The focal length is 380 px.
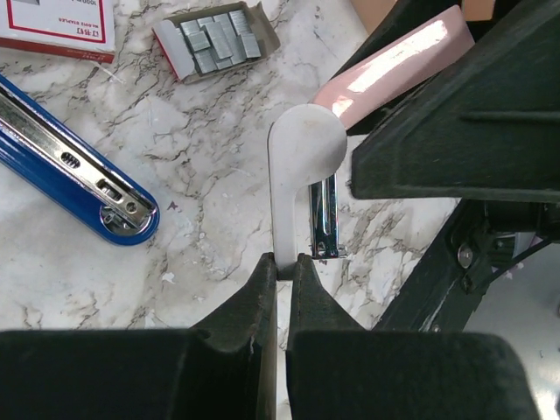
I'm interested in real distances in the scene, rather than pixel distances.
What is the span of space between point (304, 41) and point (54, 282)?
10.01 inches

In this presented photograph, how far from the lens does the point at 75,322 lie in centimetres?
22.4

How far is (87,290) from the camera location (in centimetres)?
22.7

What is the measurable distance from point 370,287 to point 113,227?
0.235m

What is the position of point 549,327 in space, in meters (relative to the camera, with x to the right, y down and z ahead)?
(0.443, 0.193, 0.583)

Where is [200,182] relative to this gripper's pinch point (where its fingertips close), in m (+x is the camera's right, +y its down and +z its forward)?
(-0.058, -0.040, 0.118)

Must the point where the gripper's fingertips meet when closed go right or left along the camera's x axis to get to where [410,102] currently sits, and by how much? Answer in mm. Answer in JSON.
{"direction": "right", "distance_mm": 32}

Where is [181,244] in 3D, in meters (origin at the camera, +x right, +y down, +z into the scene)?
(-0.065, 0.023, 0.259)

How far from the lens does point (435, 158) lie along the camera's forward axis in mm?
105

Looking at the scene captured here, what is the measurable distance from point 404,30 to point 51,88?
191 millimetres

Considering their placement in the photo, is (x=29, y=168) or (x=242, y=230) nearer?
(x=29, y=168)

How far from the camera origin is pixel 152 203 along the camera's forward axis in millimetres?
222

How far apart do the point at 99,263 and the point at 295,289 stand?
0.168 metres

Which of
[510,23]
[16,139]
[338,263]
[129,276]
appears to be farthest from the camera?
[338,263]

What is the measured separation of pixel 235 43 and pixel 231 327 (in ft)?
0.794

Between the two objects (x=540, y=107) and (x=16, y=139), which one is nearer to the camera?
(x=540, y=107)

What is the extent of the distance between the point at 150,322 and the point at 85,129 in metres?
0.124

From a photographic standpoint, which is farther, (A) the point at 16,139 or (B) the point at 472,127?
(A) the point at 16,139

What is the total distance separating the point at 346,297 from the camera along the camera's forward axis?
1.119ft

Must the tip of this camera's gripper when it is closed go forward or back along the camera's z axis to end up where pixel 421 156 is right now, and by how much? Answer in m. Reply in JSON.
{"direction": "back", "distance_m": 0.044}

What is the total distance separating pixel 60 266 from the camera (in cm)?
22.0

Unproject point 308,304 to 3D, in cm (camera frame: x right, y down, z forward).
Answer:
(0.7, 2.3, 9.2)

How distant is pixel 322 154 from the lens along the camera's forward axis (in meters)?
0.124

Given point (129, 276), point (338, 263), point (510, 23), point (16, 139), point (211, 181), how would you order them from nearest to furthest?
point (510, 23), point (16, 139), point (129, 276), point (211, 181), point (338, 263)

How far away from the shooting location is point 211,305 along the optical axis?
0.269m

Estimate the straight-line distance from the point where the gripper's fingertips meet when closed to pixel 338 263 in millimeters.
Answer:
194

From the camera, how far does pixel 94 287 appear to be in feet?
0.753
